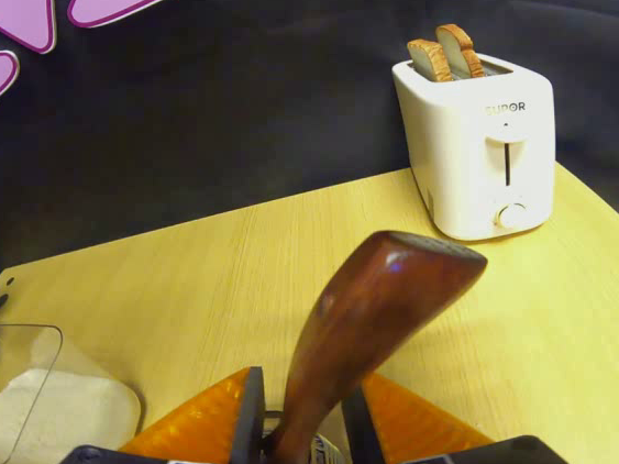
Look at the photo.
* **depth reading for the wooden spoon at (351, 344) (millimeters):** 83
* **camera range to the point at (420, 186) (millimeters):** 374
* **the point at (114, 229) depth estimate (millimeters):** 512
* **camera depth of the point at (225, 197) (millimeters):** 478
